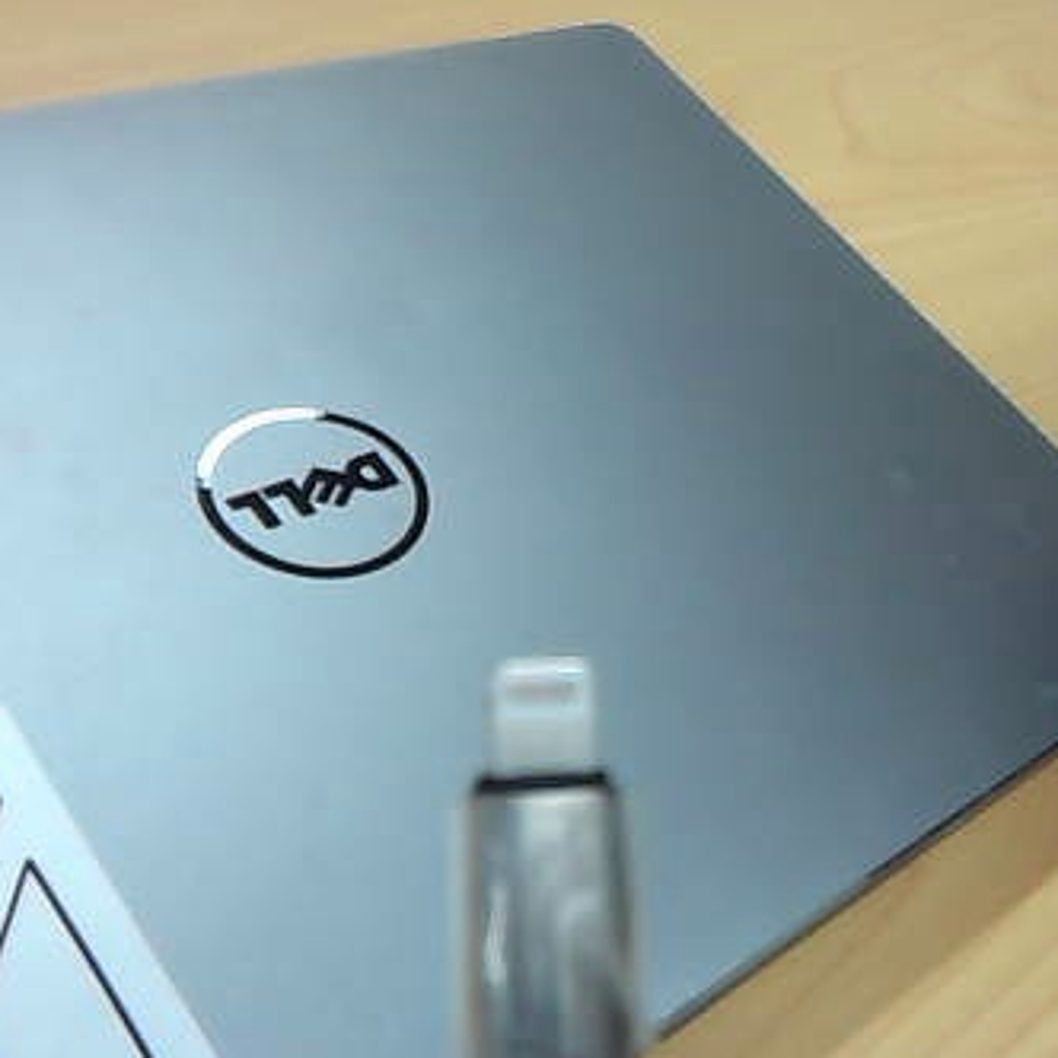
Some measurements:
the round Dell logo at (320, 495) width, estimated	39 millimeters.
